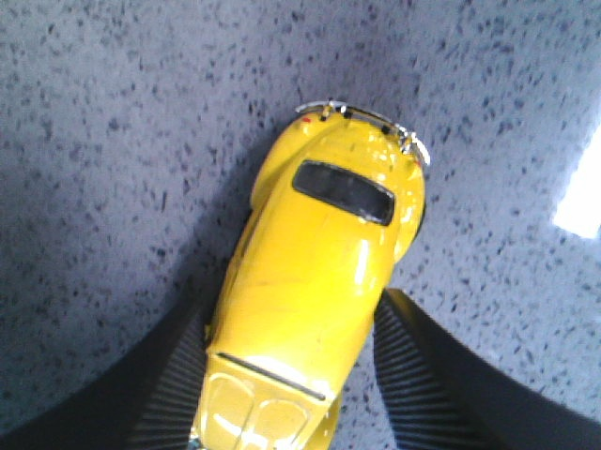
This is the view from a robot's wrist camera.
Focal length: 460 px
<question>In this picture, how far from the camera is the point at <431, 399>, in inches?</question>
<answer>approx. 3.1 inches</answer>
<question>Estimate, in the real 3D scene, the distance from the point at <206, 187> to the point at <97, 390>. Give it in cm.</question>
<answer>approx. 7.9 centimeters</answer>
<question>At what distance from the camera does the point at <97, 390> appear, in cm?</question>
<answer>approx. 7.4 centimeters</answer>
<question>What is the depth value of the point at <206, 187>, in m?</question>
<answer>approx. 0.145 meters</answer>
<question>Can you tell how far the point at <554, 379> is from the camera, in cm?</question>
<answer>approx. 15.2 centimeters</answer>
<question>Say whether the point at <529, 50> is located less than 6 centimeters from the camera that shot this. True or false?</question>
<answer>false</answer>
